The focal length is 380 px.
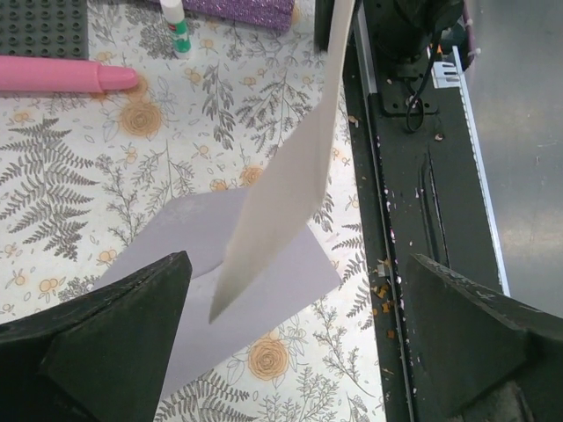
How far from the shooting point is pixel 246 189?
0.41 metres

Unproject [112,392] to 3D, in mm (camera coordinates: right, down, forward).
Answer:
(-40, 43, 90)

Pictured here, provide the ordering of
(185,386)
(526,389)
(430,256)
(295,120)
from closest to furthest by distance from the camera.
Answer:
(526,389)
(185,386)
(430,256)
(295,120)

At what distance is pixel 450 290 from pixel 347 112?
39.2 cm

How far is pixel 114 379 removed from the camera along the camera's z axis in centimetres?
9.1

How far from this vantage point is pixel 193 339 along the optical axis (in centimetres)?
37.3

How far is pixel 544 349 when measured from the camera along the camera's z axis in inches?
2.42

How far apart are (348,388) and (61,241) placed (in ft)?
1.06

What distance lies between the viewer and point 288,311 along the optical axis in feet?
1.27

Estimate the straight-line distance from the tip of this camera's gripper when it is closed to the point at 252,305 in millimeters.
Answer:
251

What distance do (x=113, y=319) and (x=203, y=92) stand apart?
1.263ft

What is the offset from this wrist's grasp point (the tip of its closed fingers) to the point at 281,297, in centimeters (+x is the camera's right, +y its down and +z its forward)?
(-0.4, 6.9, 24.1)

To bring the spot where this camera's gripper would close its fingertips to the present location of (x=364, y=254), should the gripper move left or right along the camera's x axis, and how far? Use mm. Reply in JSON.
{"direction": "right", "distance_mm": 86}

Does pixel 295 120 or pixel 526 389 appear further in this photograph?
pixel 295 120

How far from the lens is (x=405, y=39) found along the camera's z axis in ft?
1.39

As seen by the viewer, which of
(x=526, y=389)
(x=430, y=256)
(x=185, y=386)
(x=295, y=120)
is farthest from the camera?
(x=295, y=120)

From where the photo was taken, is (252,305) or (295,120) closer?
(252,305)

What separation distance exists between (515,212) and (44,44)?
567 millimetres

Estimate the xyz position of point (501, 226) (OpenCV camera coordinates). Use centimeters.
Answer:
(25.7, 1.8, 42.7)

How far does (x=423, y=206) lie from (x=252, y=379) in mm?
263

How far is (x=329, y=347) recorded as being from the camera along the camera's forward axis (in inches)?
15.07

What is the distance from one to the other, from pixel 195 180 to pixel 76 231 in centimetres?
12.8

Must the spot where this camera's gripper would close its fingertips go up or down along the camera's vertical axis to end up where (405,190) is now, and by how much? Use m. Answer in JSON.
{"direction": "up", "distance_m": 0.044}

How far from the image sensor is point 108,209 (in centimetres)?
39.7

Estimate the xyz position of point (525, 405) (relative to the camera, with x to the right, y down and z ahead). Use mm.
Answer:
(45, 36, 66)

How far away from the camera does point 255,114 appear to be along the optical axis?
1.432 feet

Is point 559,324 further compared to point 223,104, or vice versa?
point 223,104
